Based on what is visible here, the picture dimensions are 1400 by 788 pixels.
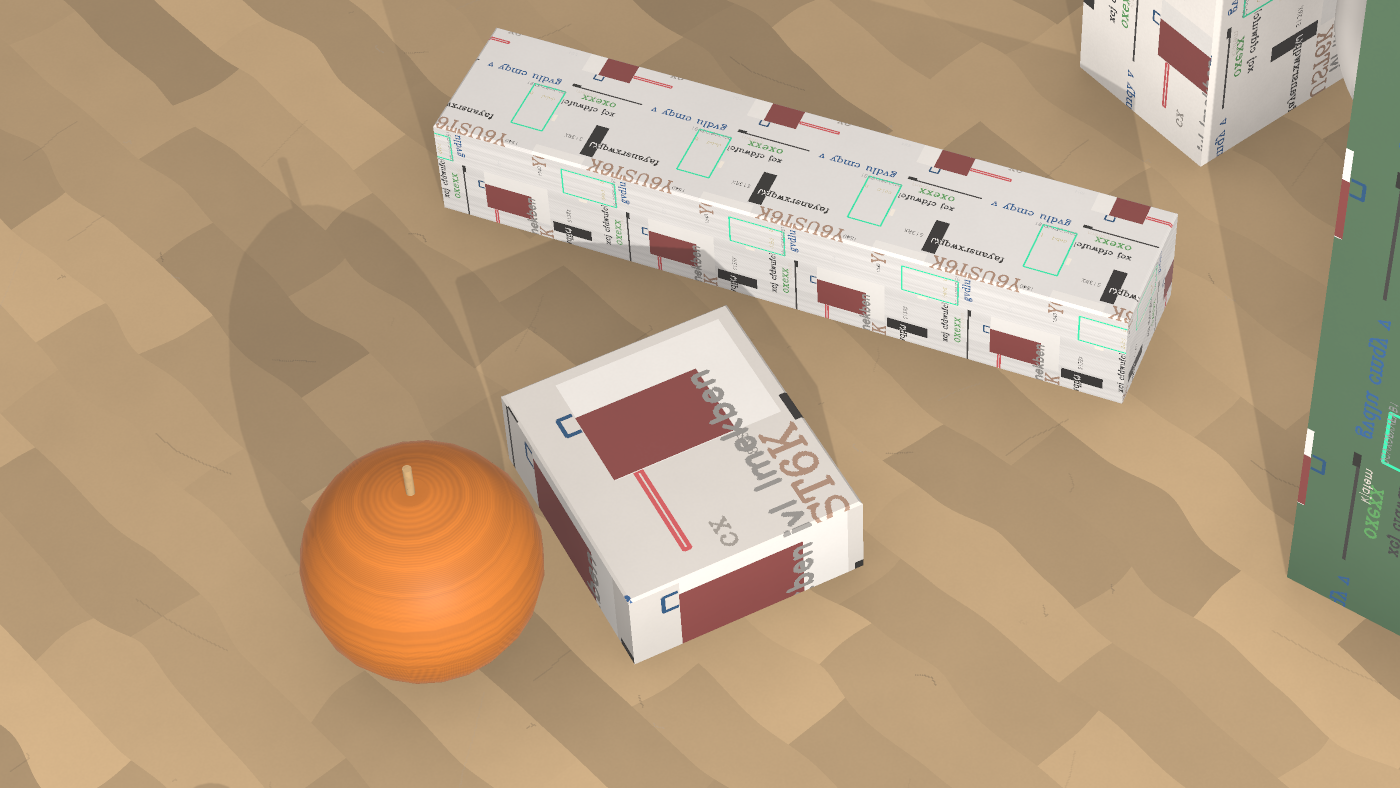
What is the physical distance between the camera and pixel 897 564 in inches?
40.10

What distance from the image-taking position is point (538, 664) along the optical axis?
1.00m

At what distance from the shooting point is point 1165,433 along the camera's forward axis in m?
1.04

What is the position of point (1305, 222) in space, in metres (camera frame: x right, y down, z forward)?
(0.184, -0.052, 1.095)

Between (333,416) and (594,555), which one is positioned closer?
(594,555)

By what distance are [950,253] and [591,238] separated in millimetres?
118

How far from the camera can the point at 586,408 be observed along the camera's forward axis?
102.1 cm

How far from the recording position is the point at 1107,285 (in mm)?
1032

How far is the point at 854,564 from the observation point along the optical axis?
101.5 cm

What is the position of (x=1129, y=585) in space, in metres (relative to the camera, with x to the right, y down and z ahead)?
(0.120, 0.054, 1.010)

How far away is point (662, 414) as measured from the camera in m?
1.02

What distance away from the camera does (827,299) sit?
1071mm

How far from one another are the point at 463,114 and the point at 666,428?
133mm

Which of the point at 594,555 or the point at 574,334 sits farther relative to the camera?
the point at 574,334

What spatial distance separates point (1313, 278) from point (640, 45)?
0.23 m

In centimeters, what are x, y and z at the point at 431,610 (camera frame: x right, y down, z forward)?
(-7.1, 5.8, 95.7)

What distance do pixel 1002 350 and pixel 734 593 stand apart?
11.9cm

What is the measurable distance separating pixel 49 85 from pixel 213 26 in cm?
5.6

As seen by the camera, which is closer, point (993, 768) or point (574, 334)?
point (993, 768)

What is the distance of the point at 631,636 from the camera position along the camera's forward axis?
0.99 metres

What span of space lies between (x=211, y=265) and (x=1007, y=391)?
24.7 cm
